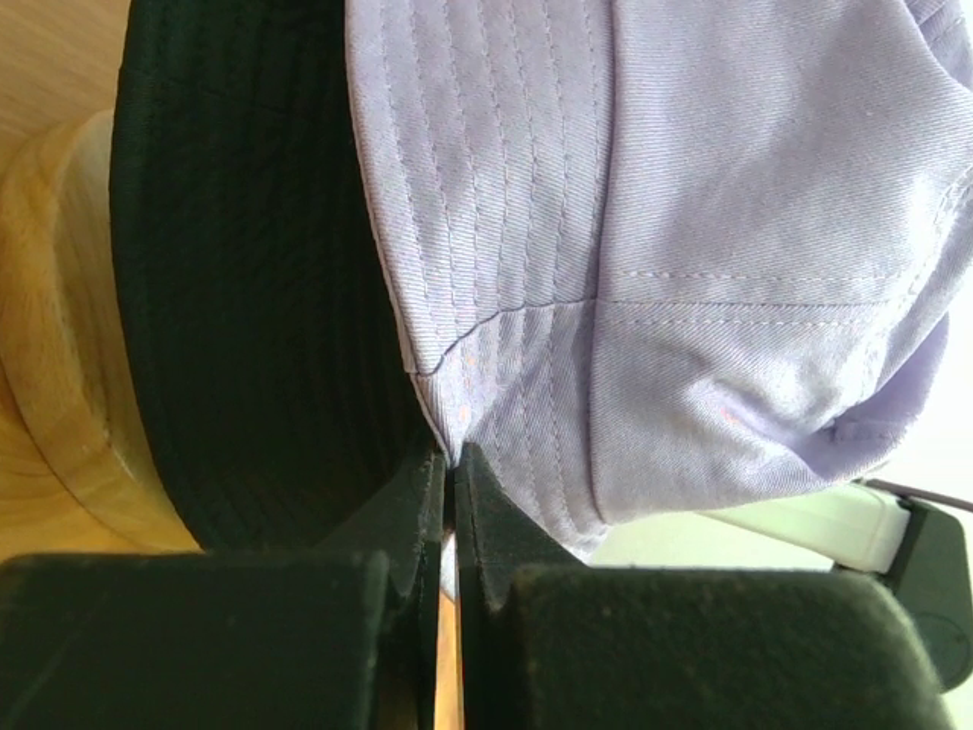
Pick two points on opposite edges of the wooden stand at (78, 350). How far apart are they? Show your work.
True span ≈ 11.4 cm
Endpoints: (36, 137), (113, 528)
Span in pixels = √((113 - 36)² + (528 - 137)²) = 399 px
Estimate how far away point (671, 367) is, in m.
0.136
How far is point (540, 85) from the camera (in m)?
0.121
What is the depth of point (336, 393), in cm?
14.9
